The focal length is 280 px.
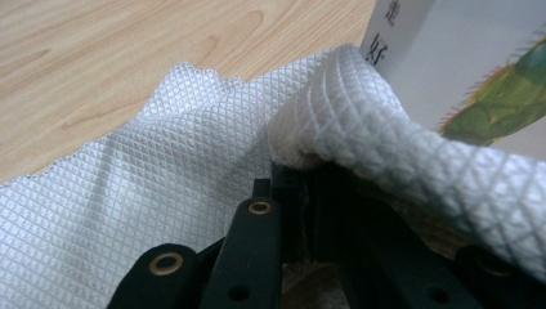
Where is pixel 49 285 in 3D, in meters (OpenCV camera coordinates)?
(-0.076, 0.045, 0.095)

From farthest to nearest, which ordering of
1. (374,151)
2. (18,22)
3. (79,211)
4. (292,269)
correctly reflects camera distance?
1. (18,22)
2. (79,211)
3. (292,269)
4. (374,151)

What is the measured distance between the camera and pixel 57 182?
0.115m

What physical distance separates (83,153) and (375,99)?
0.123 metres

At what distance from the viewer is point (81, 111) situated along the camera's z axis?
0.136 metres

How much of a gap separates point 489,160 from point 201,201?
83 mm

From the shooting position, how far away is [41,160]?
0.120 metres

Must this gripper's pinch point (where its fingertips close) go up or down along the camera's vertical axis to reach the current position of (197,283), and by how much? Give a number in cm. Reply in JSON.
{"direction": "down", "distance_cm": 2.0}

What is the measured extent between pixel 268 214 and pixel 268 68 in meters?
0.113

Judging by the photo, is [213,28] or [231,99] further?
[213,28]

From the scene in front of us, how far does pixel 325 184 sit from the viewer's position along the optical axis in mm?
79

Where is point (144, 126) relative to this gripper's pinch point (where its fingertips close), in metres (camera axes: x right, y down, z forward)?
(-0.063, -0.019, 0.004)

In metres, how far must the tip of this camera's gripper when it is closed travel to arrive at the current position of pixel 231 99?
0.041

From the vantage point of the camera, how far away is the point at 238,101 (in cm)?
11.5

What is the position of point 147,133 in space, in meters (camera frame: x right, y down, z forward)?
(-0.055, -0.010, 0.122)

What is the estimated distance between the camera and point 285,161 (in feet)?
0.288

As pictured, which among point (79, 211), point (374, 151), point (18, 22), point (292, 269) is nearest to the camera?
point (374, 151)

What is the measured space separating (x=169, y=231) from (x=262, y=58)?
0.113 meters

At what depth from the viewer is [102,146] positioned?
0.408 feet

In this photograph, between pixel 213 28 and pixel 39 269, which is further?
pixel 213 28

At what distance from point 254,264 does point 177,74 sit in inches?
4.75

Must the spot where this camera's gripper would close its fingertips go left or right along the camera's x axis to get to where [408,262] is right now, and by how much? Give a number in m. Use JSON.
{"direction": "right", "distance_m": 0.017}

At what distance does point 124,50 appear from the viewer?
0.533 feet

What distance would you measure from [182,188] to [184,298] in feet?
0.206

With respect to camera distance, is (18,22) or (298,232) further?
(18,22)

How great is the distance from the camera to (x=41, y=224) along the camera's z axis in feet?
0.347

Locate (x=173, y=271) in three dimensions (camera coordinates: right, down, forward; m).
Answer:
(-0.020, 0.023, 0.056)
